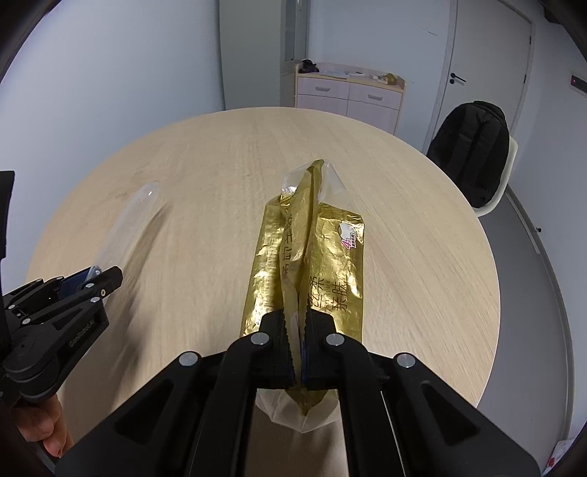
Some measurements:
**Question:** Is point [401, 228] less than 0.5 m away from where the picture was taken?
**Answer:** Yes.

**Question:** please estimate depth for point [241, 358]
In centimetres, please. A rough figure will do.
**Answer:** 7 cm.

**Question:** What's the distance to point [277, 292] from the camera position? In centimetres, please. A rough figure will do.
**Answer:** 13 cm.

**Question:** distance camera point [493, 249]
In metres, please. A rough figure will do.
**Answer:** 1.20 m.

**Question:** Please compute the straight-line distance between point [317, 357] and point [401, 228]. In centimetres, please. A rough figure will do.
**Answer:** 22 cm.

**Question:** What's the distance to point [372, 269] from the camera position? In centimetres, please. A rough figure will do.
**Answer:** 21 cm.

